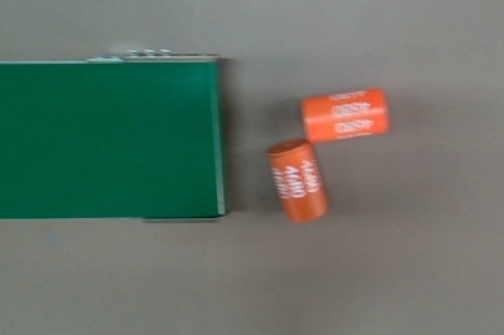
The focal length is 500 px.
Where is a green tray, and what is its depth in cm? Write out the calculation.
Pixel: (22, 138)
Edge pixels: (63, 62), (65, 216)
Size in the image = sqrt((65 - 63)^2 + (216 - 62)^2) = 154 px
Actual size ≈ 14.8 cm
Distance = focal length * actual size / size in the image = 500 * 14.8 / 154 = 48.1 cm
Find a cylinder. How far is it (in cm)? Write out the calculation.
Pixel: (296, 173)
Edge pixels: (286, 140), (310, 221)
Size in the image = sqrt((310 - 286)^2 + (221 - 140)^2) = 84 px
Actual size ≈ 8.9 cm
Distance = focal length * actual size / size in the image = 500 * 8.9 / 84 = 53.0 cm
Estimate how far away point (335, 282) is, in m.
0.60
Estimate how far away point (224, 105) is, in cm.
52.8
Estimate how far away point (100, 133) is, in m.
0.46
